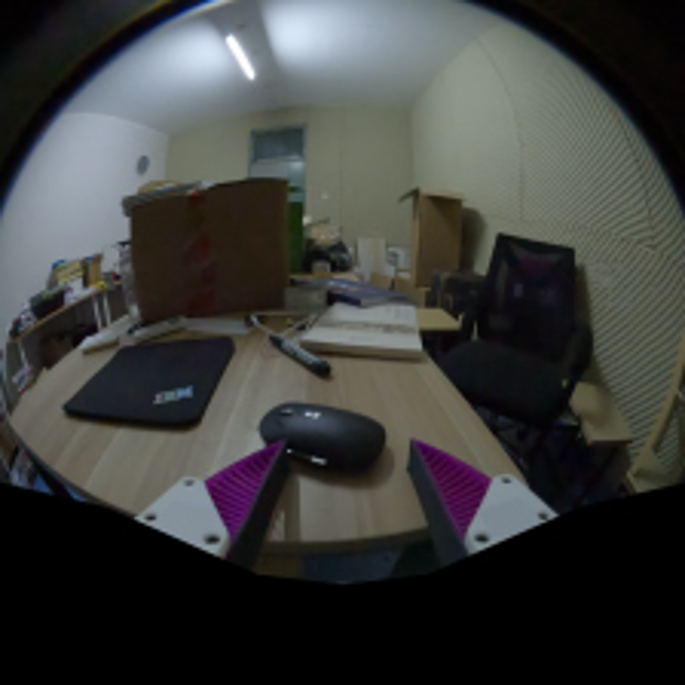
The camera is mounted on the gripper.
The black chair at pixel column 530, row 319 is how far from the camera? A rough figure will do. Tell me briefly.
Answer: Maybe 0.98 m.
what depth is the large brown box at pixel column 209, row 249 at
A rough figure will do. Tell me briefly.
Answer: The large brown box at pixel column 209, row 249 sits about 0.52 m away.
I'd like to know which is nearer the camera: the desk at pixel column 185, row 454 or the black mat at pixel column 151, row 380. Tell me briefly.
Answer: The desk, by the look of it.
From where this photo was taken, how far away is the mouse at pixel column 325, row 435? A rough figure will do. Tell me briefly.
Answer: The mouse at pixel column 325, row 435 sits about 0.19 m away.
